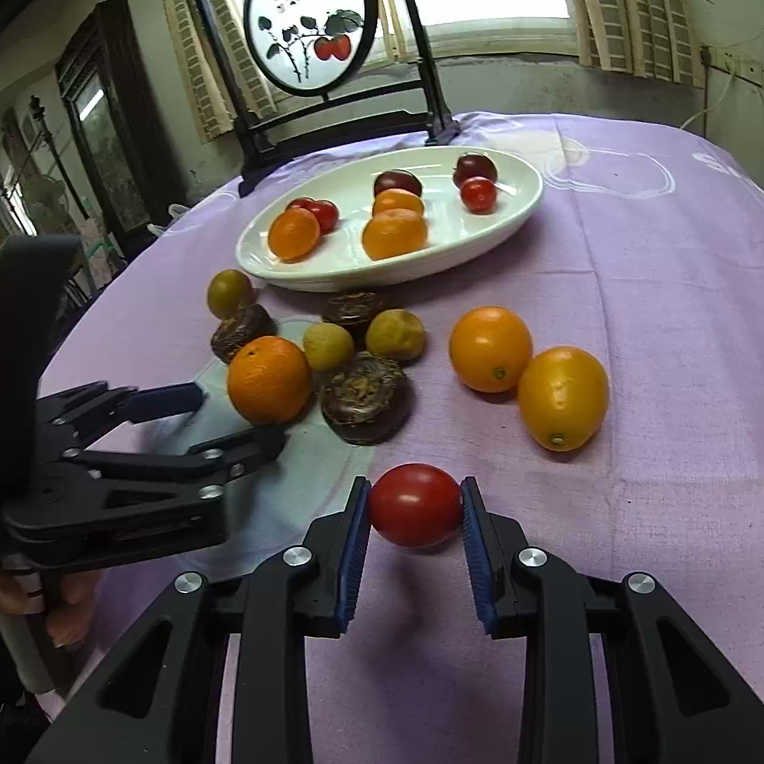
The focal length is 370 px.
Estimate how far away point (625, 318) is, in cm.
17.4
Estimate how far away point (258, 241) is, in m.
0.283
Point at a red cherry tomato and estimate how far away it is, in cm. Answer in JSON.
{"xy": [414, 505], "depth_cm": 10.6}
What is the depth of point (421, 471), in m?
0.113
